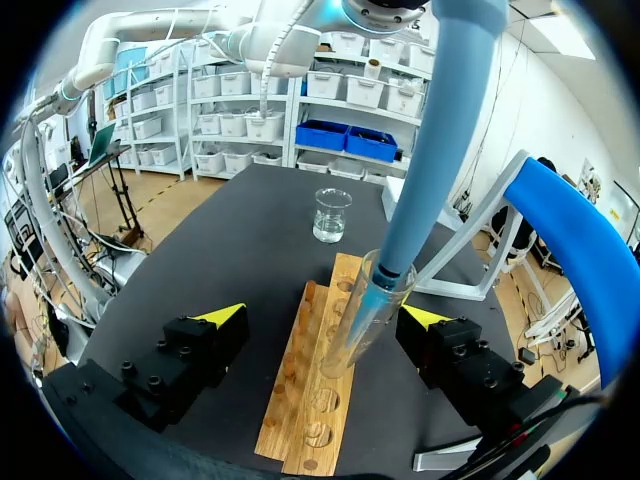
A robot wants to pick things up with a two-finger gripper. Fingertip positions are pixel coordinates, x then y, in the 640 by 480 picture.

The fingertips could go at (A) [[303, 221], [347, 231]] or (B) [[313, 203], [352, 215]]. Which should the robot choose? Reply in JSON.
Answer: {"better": "B", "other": "slips"}

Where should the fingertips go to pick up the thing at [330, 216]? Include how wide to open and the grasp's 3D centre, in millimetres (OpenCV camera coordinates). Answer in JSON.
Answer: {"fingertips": [[308, 207], [354, 215]], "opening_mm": 85, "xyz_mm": [13, -40, 382]}

